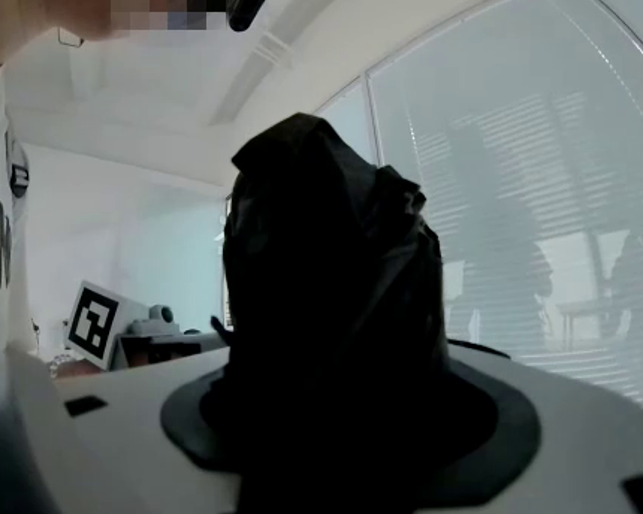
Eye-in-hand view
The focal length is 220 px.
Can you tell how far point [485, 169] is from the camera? Approximately 55.7 centimetres.
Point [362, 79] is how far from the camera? Approximately 99.0 centimetres.
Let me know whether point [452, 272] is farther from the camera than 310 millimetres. Yes.
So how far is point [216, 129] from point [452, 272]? Approximately 339.1 centimetres.
